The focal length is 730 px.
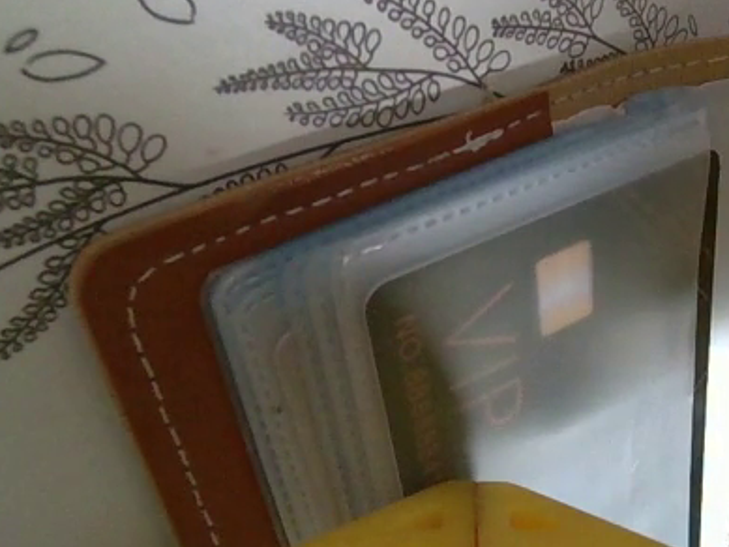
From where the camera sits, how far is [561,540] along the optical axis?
0.236ft

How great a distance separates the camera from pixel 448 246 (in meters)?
0.079

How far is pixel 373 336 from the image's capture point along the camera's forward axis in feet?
0.259

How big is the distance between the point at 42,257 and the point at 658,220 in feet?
0.241

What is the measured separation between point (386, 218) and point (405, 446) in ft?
0.092

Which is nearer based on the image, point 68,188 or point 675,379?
point 68,188

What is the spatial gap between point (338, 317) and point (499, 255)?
20 millimetres

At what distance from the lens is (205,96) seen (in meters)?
0.072

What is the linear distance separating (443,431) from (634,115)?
1.86 inches

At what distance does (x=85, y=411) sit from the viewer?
0.253 feet

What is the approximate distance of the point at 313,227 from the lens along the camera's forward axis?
0.253 feet

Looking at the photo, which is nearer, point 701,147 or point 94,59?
point 94,59

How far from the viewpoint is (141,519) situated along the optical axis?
0.085m

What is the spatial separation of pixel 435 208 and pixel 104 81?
0.034 m

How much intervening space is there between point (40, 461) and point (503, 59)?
6.7 centimetres

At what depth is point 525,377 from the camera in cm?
9.2

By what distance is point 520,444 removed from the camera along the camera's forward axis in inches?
3.76

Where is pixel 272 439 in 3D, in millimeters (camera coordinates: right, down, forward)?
(-10, 18, 81)

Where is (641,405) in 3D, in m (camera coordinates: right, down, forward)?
(0.042, 0.020, 0.107)

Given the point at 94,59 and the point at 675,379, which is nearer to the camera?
the point at 94,59

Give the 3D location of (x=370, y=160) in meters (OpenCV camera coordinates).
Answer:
(0.001, -0.012, 0.077)
